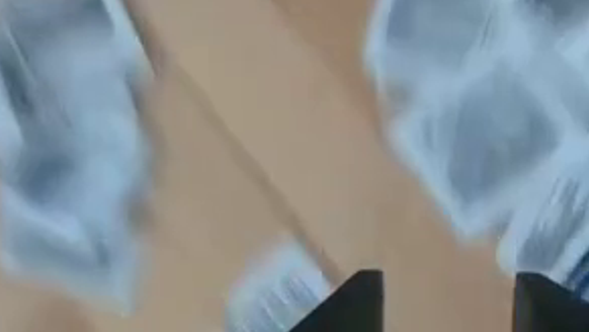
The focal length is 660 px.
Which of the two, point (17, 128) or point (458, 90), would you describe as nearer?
point (458, 90)

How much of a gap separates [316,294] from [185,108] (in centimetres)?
8.6

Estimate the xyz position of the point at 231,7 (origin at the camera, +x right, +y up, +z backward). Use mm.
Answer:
(-22, 59, -253)

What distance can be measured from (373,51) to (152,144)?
0.304 ft

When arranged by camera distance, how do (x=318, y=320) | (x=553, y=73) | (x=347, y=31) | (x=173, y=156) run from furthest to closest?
(x=173, y=156), (x=347, y=31), (x=553, y=73), (x=318, y=320)

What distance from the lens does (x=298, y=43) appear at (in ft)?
0.802

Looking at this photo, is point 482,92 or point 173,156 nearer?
point 482,92

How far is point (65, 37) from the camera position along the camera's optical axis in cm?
26.2

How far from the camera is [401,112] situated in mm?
229

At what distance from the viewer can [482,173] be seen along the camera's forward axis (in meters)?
0.218

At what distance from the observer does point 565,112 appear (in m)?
0.209

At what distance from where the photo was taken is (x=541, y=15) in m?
0.213

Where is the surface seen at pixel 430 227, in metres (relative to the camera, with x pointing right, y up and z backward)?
(0.048, -0.022, -0.227)

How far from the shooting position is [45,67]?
0.262 metres

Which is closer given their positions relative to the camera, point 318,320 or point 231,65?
point 318,320

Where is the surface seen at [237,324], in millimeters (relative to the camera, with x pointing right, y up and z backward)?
(-20, -60, -250)

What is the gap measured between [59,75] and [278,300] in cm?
11.7

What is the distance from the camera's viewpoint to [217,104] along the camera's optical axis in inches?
10.02

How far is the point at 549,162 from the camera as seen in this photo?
0.690 ft

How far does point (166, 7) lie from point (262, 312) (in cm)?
12.1

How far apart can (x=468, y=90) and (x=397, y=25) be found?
0.112 feet

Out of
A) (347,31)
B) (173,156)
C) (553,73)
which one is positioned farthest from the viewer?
(173,156)

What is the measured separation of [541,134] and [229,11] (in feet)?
0.404
